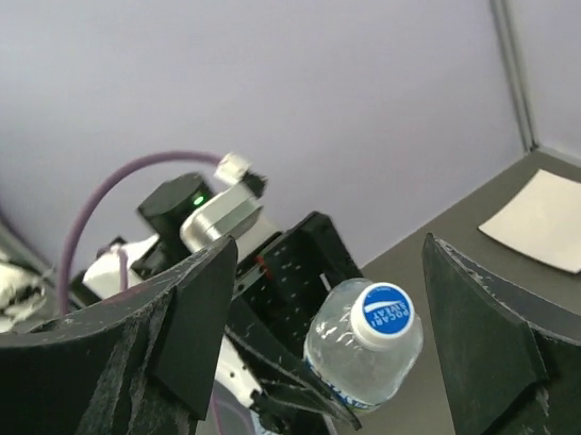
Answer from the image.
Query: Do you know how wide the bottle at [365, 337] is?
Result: 6.3 cm
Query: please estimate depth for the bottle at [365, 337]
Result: 21.4 cm
